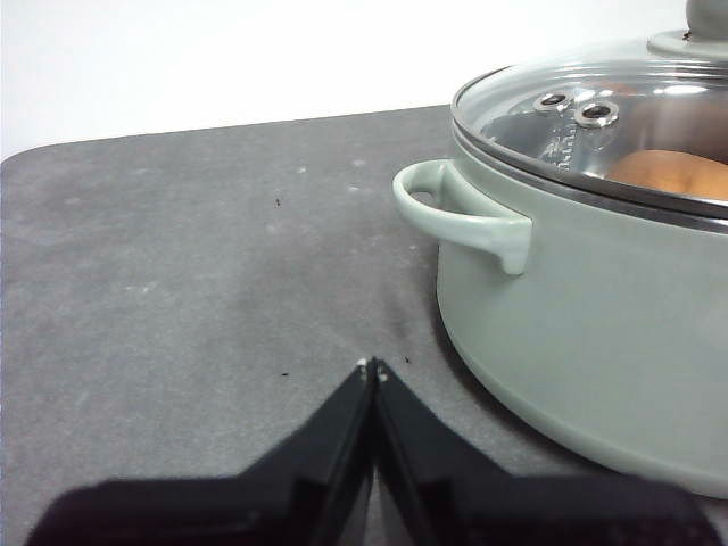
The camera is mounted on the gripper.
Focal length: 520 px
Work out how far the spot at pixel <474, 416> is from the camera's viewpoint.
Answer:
26.8 cm
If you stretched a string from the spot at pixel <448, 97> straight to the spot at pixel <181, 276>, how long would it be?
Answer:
51.6 cm
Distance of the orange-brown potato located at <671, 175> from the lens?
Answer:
27.1 cm
